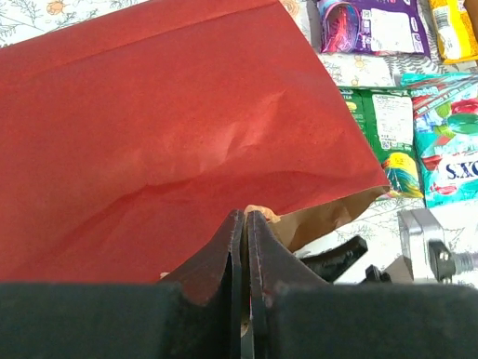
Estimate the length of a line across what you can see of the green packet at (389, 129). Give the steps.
True span ≈ 14.9 cm
Edges: (372, 88), (418, 197)
Apparent span = √((418 - 372)² + (197 - 88)²) = 118 px
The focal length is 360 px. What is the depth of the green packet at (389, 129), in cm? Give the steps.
Distance from the camera = focal length × true span / apparent span = 360 × 14.9 / 118 = 45.5 cm
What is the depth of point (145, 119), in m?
0.239
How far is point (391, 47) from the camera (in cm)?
48.4
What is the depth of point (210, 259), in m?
0.093
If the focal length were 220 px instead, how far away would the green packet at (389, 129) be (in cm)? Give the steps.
Distance from the camera = focal length × true span / apparent span = 220 × 14.9 / 118 = 27.8 cm
